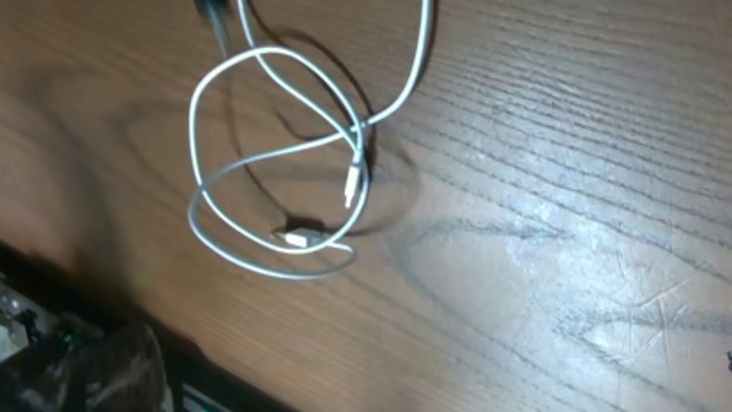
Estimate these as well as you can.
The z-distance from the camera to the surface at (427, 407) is 33.5 cm.
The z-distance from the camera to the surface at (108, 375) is 8.6 cm.
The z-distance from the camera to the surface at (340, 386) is 37.1 cm.
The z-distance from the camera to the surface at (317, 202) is 31.8 cm.
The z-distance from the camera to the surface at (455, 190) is 26.7 cm.
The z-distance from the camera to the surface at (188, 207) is 38.1 cm.
